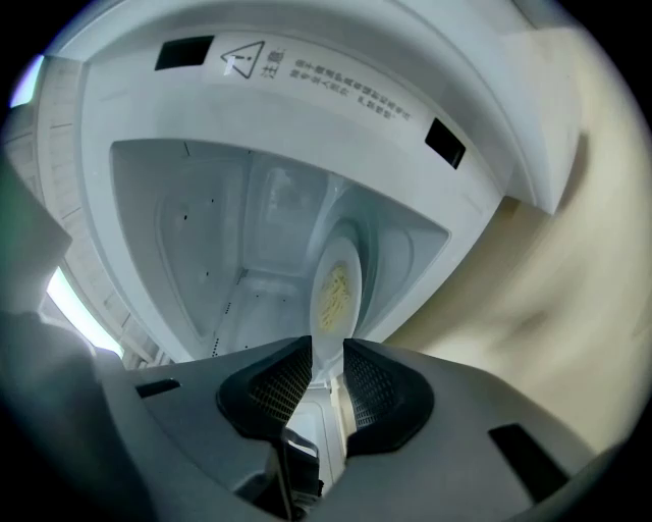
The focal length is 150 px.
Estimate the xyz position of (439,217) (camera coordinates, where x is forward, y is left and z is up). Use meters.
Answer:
(0.065, -0.055, 0.021)

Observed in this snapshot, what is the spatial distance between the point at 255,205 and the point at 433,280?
0.314m

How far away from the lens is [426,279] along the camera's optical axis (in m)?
0.095

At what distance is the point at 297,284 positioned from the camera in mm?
369

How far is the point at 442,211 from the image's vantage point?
0.206 feet

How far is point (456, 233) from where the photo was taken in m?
0.072

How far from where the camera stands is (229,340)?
0.747 ft

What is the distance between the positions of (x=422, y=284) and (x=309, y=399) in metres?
0.247

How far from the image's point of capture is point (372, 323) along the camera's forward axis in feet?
0.447

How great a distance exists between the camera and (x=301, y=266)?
1.221 feet

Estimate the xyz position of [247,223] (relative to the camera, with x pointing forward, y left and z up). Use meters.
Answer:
(0.298, 0.169, 0.077)

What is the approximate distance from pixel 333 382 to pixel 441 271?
24.6cm

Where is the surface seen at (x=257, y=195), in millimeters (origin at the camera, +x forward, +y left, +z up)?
(273, 137, 128)

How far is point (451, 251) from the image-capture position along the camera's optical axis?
8.1cm

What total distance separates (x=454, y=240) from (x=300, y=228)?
289 mm

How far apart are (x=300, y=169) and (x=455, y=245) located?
0.270 metres

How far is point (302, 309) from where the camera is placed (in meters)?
0.328

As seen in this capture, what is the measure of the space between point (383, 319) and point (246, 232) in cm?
31.1
